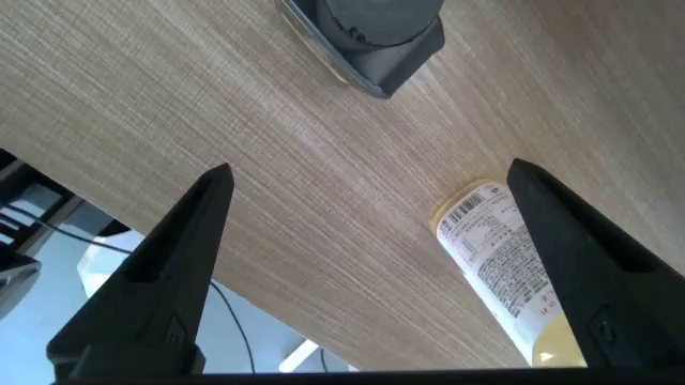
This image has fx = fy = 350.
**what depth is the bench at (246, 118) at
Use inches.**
around 8.1 inches

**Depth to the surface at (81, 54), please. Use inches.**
around 7.2 inches

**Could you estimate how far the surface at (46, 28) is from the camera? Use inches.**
around 7.0 inches

